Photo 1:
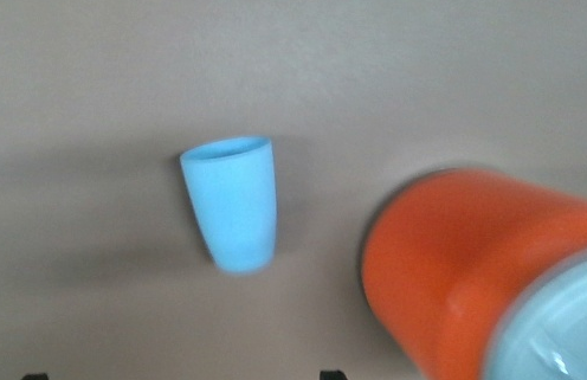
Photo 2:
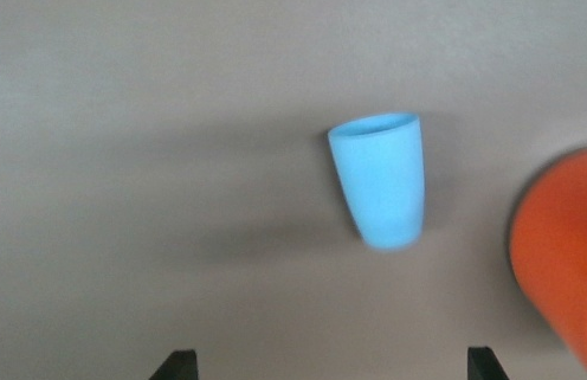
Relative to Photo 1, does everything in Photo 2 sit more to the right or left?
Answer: right
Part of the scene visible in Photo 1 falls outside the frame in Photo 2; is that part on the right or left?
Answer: right
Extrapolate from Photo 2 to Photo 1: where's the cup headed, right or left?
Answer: left
